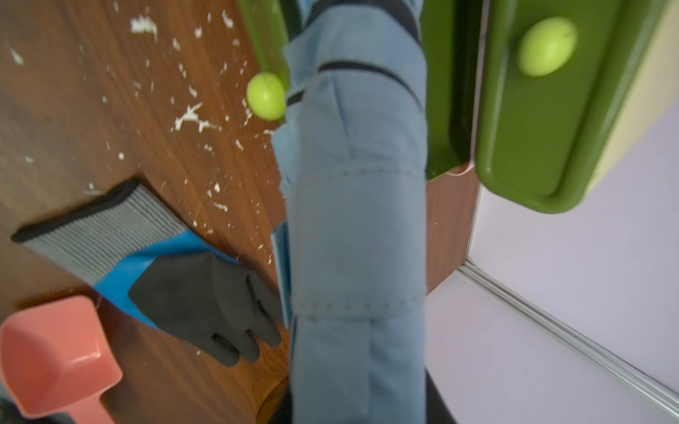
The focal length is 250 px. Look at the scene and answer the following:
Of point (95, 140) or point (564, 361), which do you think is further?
point (564, 361)

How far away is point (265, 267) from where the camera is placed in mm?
322

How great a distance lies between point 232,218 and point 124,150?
0.343 ft

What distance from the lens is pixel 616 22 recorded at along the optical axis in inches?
4.00

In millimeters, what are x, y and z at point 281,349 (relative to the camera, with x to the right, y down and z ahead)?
(-91, 205, 394)

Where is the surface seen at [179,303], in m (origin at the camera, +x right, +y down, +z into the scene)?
(-0.159, 0.085, 0.249)

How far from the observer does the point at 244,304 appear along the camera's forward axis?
271 mm

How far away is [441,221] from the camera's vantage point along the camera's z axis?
54.8 cm

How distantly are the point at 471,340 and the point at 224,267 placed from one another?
599 mm

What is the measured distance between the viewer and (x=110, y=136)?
191 millimetres

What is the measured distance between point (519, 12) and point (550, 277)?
0.59 meters

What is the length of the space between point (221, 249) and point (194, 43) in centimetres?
18.1

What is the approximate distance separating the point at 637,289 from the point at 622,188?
18.0 cm

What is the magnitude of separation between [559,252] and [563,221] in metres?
0.07

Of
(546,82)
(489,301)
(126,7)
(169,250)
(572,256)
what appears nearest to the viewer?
(546,82)

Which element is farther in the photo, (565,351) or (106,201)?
(565,351)

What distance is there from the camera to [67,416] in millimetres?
214

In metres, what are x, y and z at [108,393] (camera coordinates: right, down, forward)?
(-0.231, 0.170, 0.253)

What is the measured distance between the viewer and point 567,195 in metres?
0.15

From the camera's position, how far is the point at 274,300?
1.033 ft

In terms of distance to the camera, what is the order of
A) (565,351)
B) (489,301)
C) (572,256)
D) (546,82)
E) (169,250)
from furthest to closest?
(489,301) > (565,351) > (572,256) > (169,250) > (546,82)

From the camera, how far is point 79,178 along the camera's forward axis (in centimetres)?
18.8

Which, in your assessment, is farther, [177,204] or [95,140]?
[177,204]
